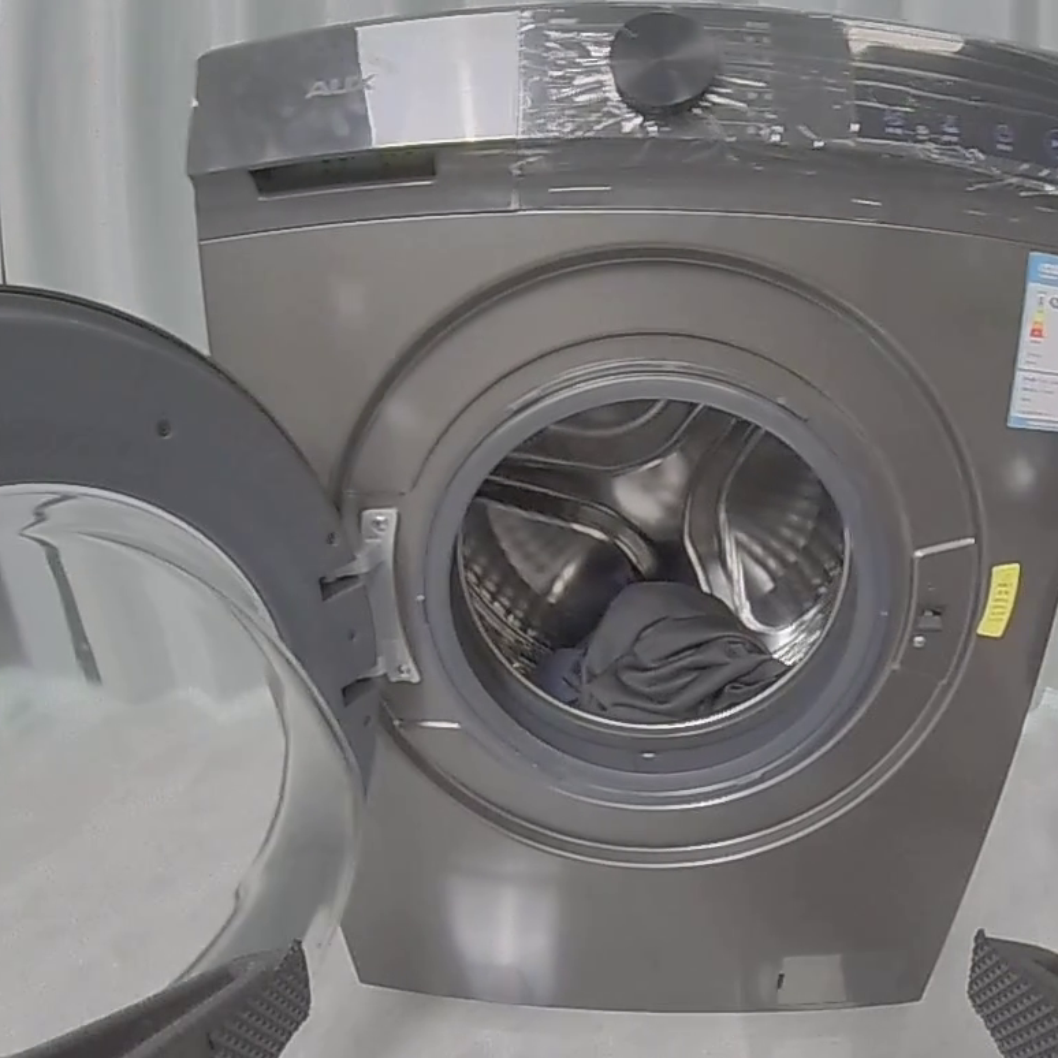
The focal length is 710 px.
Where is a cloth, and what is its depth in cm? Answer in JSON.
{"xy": [666, 654], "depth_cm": 64.7}
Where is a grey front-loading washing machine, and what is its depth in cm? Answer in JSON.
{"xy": [729, 304], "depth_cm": 40.6}
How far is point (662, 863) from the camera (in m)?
0.575
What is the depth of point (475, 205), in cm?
37.7
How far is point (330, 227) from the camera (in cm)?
38.5
